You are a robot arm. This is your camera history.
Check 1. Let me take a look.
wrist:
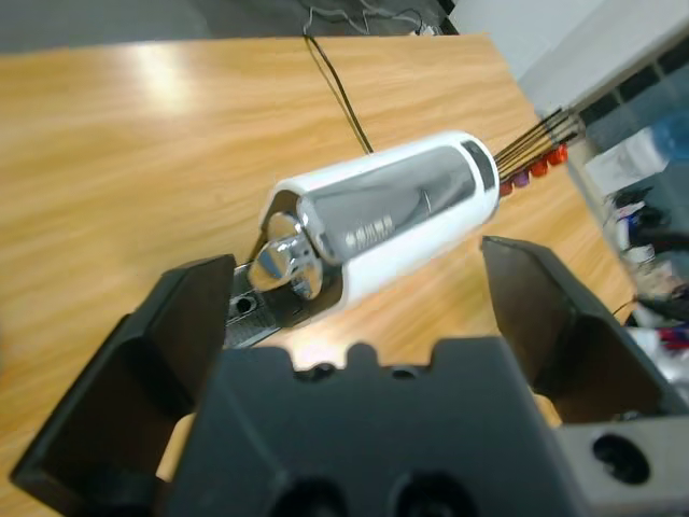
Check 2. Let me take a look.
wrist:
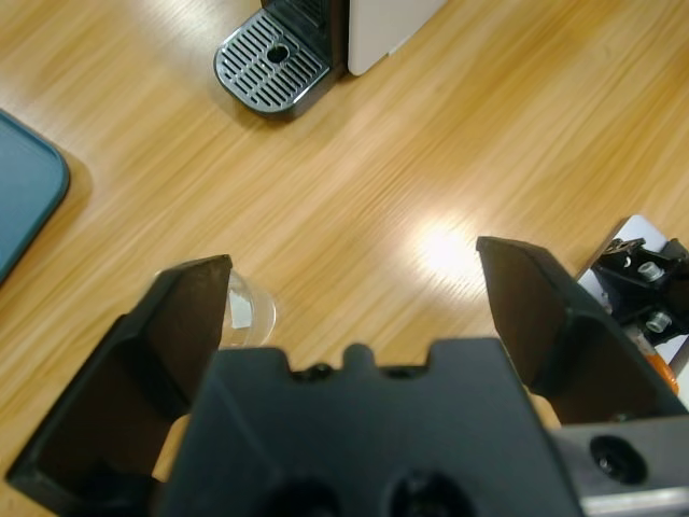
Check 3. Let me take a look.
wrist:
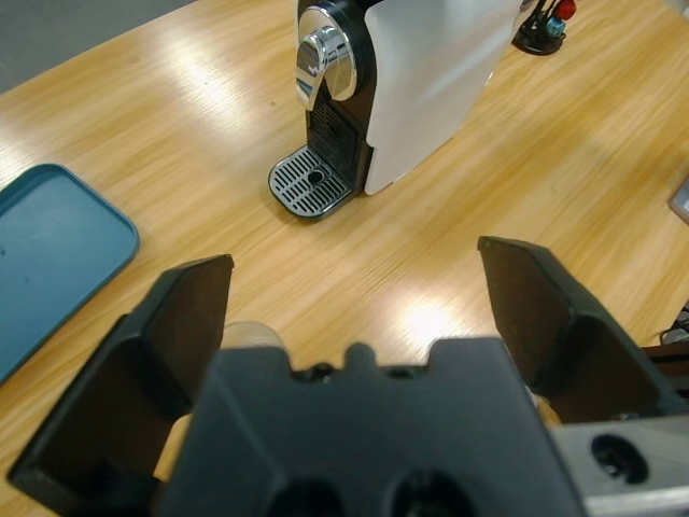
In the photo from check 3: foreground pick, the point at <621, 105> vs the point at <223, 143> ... point at <223, 143>
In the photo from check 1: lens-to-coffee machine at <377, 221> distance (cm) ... 21.9
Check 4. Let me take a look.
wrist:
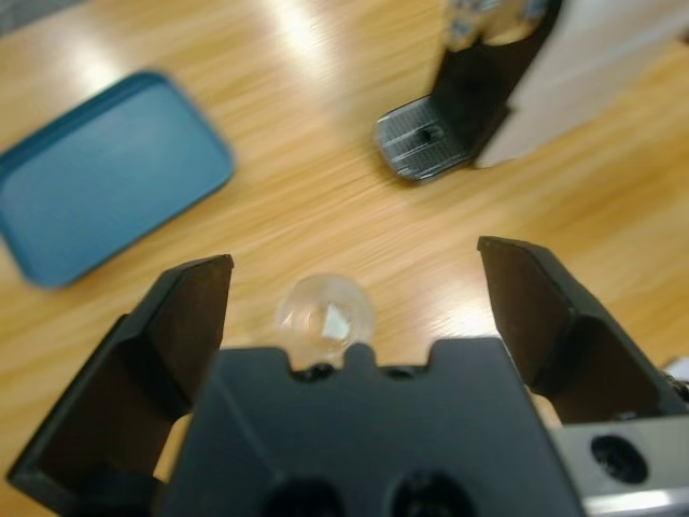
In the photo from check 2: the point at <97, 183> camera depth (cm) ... 28.1
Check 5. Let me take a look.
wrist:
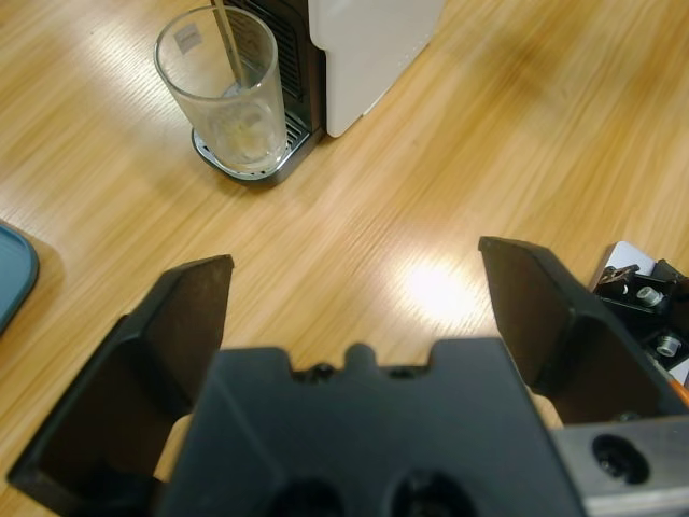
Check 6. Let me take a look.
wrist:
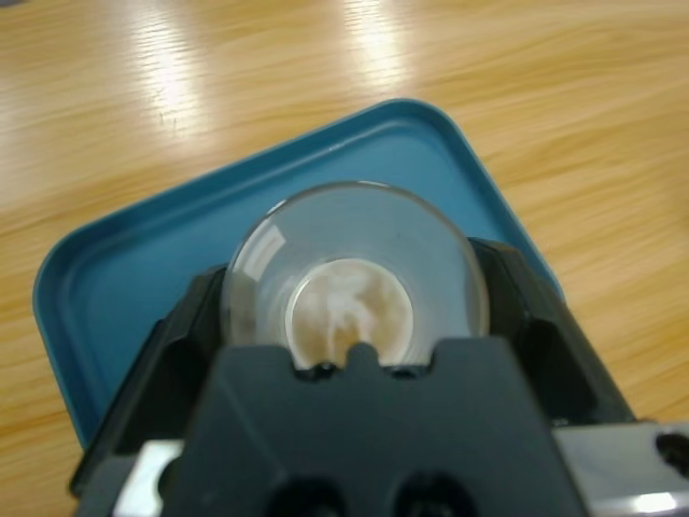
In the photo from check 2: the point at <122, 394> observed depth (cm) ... 7.1
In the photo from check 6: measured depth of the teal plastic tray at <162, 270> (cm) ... 17.4
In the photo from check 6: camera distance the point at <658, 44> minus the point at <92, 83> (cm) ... 3.6
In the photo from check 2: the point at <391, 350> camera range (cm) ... 28.0
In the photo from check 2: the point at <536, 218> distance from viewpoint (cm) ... 29.7
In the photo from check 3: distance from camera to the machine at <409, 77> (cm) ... 25.5
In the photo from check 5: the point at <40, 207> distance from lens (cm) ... 26.8
